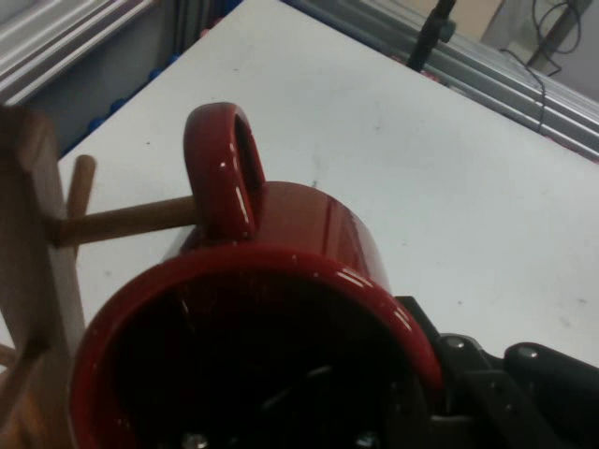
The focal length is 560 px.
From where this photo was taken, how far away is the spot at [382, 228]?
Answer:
23.1 in, roughly.
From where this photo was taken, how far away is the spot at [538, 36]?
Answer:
36.3 in, roughly.
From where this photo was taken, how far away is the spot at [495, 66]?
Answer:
35.4 in, roughly.
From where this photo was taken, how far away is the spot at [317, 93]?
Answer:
27.1 in, roughly.
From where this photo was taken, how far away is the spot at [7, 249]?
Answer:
7.4 in, roughly.
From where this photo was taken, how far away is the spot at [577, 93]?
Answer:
35.2 in, roughly.
